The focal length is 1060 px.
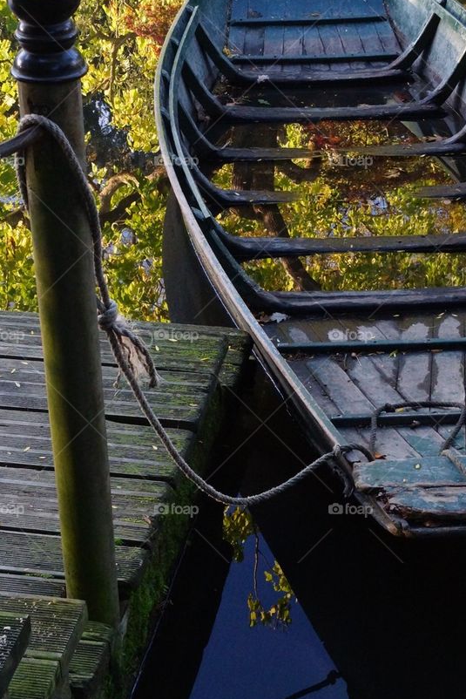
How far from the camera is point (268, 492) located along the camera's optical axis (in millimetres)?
3526

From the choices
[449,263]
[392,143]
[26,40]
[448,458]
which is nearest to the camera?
[26,40]

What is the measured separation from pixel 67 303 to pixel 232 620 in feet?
6.21

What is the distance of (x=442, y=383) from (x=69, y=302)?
221cm

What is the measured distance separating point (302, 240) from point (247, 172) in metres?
1.99

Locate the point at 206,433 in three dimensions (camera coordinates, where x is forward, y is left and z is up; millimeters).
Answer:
(4467, 107, -348)

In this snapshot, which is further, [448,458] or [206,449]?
[206,449]

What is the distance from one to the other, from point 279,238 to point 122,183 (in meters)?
2.47

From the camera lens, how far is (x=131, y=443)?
4.14 m

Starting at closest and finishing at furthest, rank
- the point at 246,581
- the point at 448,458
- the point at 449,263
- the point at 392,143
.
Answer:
1. the point at 448,458
2. the point at 246,581
3. the point at 449,263
4. the point at 392,143

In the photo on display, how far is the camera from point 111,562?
125 inches

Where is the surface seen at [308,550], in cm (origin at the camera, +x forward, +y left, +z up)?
(434, -31, -81)

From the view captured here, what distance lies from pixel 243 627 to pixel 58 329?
1.82m

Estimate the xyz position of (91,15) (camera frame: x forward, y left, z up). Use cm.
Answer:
(1029, 139, 326)

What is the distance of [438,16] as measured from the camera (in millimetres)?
7386

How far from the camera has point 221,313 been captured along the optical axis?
5.72 m

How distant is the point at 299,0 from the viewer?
8.58 metres

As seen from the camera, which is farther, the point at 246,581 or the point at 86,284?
the point at 246,581

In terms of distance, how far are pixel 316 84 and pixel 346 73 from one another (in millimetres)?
250

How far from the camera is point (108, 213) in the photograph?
7373mm

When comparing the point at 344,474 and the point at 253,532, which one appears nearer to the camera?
the point at 344,474

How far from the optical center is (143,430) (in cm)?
424

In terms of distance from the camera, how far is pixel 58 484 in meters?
2.94
